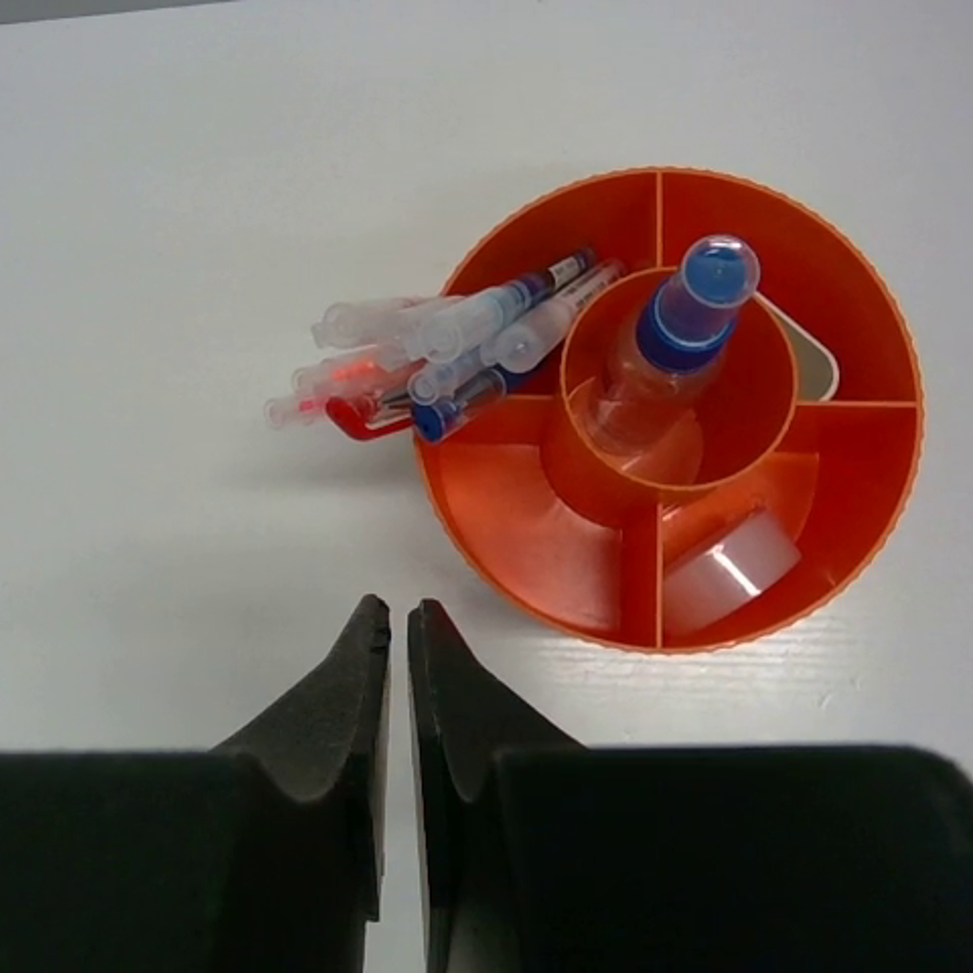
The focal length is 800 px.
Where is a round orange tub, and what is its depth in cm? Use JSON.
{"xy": [572, 536], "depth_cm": 29.7}
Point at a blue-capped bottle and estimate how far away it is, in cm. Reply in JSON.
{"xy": [663, 359], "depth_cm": 20.6}
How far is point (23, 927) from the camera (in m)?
0.030
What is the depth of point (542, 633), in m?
0.320
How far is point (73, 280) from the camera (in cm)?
36.6
